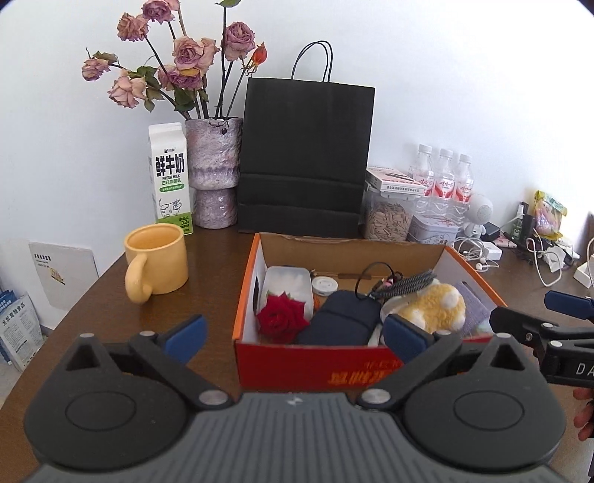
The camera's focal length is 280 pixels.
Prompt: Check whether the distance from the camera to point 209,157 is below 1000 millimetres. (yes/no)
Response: Yes

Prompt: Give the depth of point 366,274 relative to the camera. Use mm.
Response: 452 millimetres

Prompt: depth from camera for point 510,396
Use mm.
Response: 47 millimetres

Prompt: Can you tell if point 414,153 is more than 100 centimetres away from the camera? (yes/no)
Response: No

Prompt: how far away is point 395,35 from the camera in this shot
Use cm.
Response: 47.8 centimetres

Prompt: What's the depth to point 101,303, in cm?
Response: 33.3 centimetres

